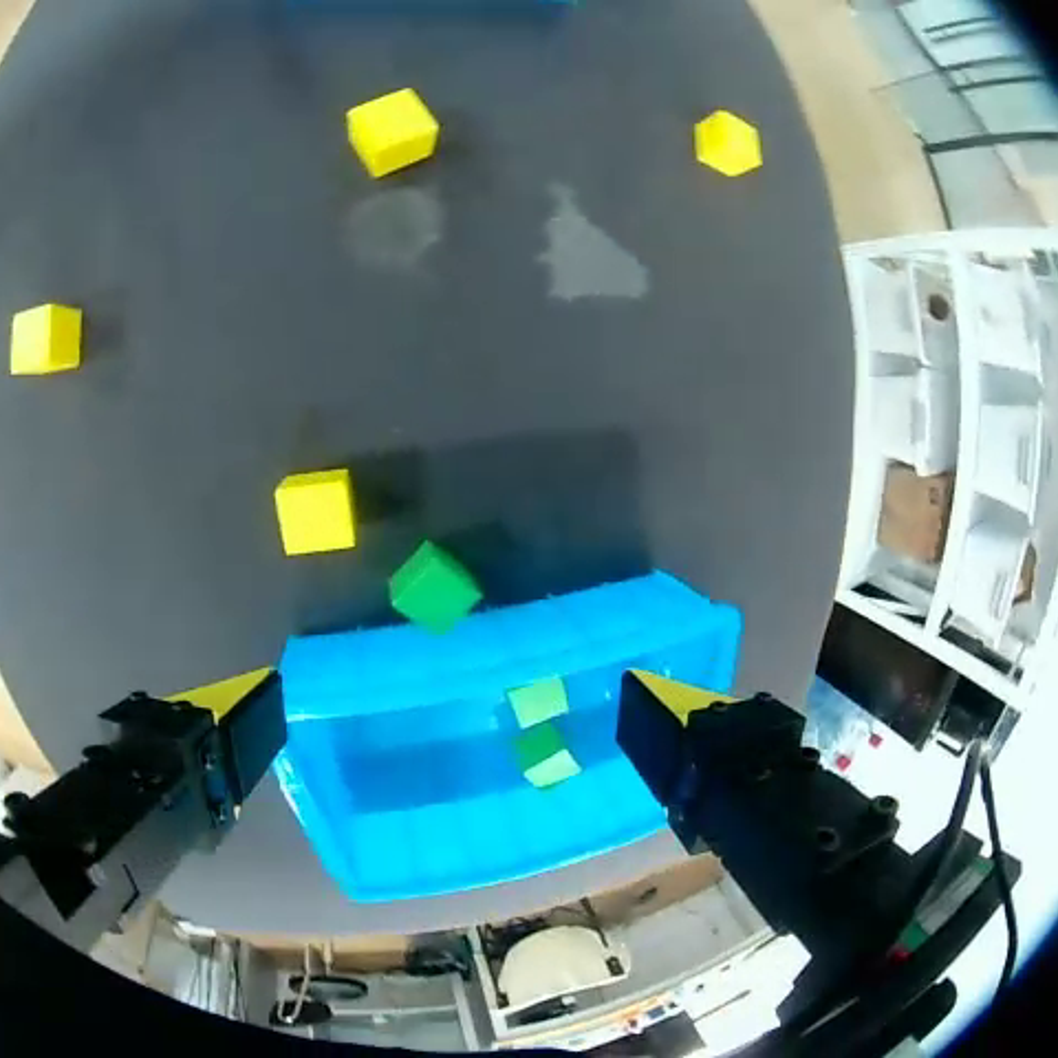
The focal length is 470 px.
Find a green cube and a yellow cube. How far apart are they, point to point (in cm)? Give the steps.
Green cube: pixel (433, 589), depth ≈ 20.1 cm
Yellow cube: pixel (314, 501), depth ≈ 18.1 cm
Offset in the image plane ≈ 6.0 cm
Depth offset = 20.1 - 18.1 = 2.0 cm
Total distance = √(offset in the image plane² + depth offset²) = √(6.0² + 2.0²) = 6.3 cm
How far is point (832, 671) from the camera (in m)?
1.232
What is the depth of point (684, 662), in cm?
24.2
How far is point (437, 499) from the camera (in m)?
0.221
